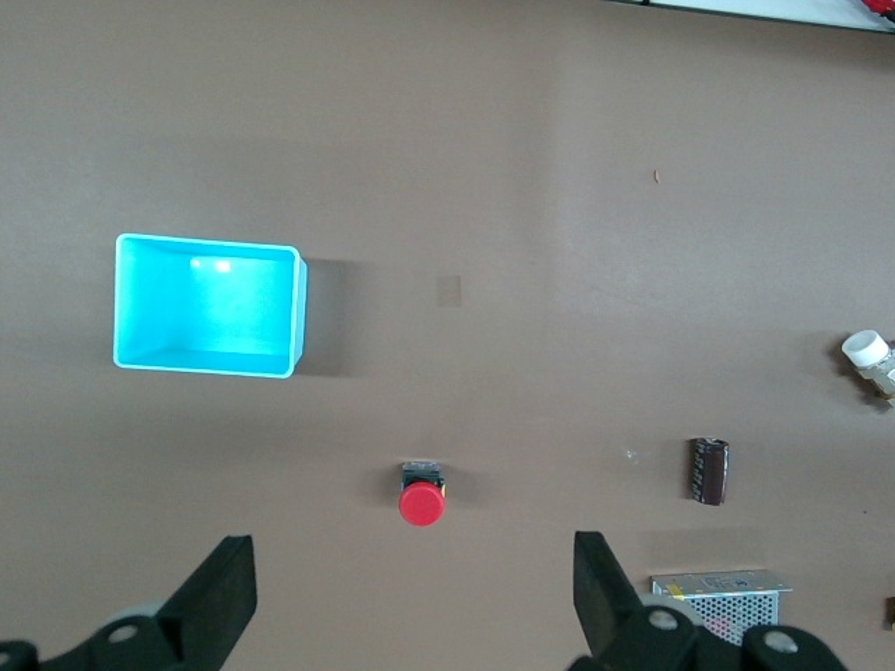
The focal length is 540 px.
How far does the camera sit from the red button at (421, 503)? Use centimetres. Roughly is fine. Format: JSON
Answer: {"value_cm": 46}
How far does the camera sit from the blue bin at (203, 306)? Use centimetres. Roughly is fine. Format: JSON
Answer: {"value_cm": 50}
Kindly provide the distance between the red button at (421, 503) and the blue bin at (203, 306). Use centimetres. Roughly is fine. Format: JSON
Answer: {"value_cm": 27}
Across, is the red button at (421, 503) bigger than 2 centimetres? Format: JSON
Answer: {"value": true}
